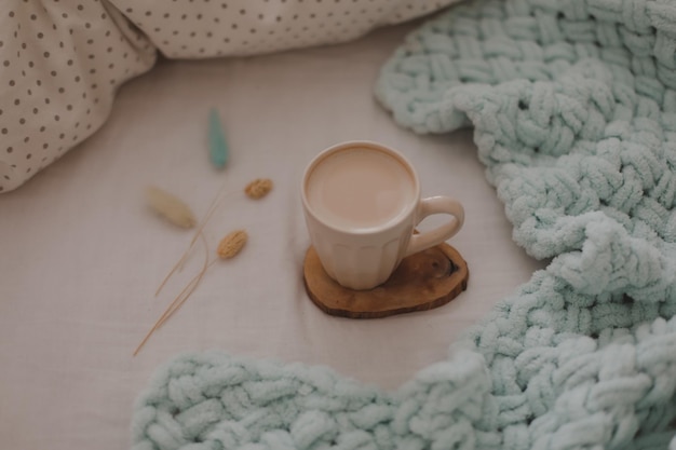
The vector from the mug handle at (441,230) to the dried plant sprig at (178,298) has a length of 20.4 centimeters.
The estimate for the length of the wooden slice coaster is 11.9 centimeters.
The white ceramic mug measures 9.9 centimeters across.
The object referred to as the dried flower spike at (170,207) is roughly 4.8 centimeters long.
In reality, the dried flower spike at (170,207) is 1.8 centimeters wide.
